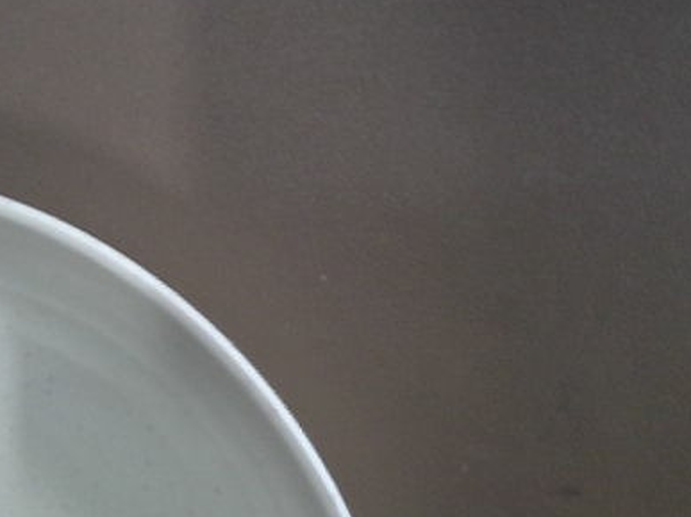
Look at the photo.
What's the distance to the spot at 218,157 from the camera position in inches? About 6.3 inches
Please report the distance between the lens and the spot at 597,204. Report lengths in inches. About 6.2 inches
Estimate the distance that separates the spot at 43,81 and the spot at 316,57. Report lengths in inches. About 2.1 inches
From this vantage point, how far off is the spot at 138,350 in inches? About 6.1 inches
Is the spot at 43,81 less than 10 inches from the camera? Yes
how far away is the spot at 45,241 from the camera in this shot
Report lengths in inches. About 5.9 inches
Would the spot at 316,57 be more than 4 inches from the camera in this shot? Yes
